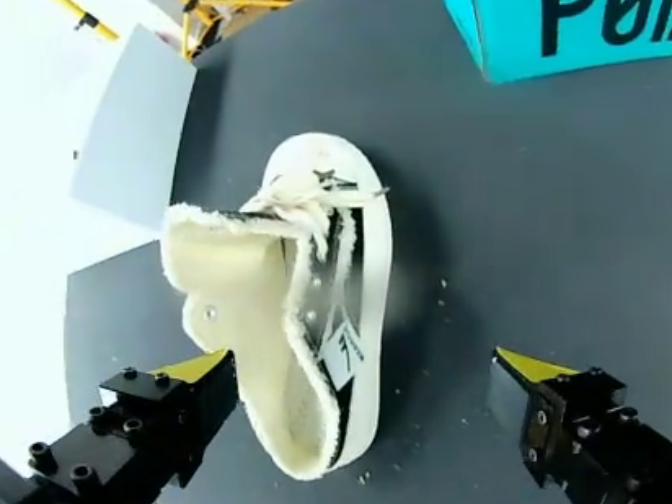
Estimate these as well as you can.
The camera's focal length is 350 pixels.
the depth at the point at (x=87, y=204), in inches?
11.6 inches.

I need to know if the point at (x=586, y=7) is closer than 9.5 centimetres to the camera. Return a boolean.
False

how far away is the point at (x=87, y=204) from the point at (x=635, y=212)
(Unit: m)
0.492 metres.

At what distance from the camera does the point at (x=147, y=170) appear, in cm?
37.8 centimetres.

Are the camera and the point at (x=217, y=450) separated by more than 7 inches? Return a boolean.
True

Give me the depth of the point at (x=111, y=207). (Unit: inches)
12.8 inches.

